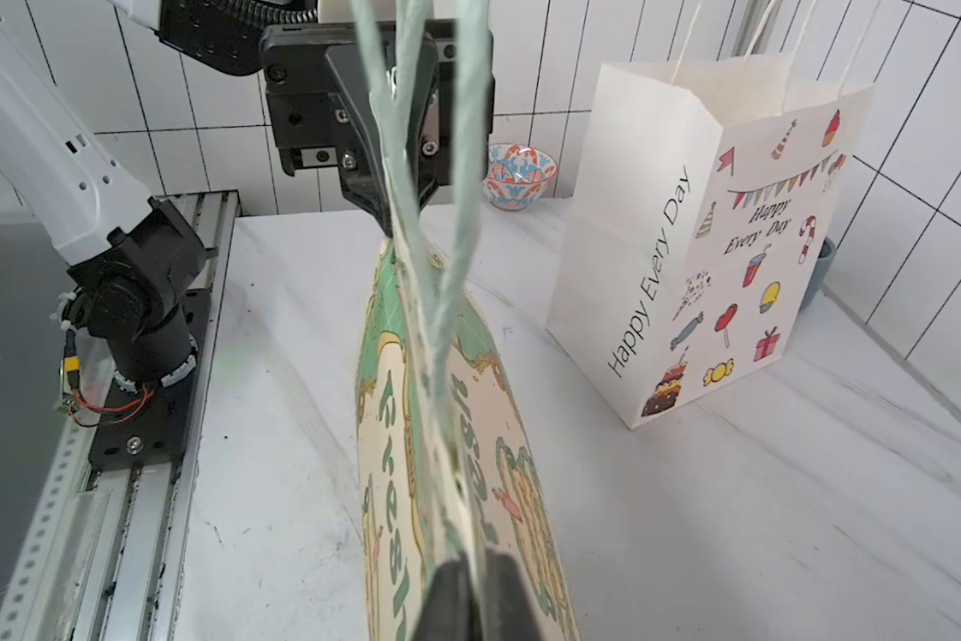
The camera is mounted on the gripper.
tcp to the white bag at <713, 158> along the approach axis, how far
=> About 12.0 inches
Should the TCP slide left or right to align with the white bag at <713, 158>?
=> Right
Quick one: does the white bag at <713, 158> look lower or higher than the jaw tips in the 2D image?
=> Higher
